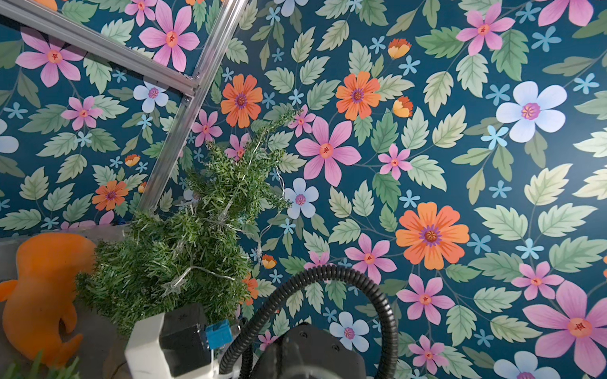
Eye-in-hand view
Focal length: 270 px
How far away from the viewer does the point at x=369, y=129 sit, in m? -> 0.550 m
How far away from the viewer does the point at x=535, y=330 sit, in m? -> 0.463 m
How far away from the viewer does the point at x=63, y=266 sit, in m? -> 0.415 m
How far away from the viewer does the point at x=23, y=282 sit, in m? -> 0.369 m
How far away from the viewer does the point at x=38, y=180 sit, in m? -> 0.489 m
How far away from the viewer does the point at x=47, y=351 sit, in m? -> 0.353 m
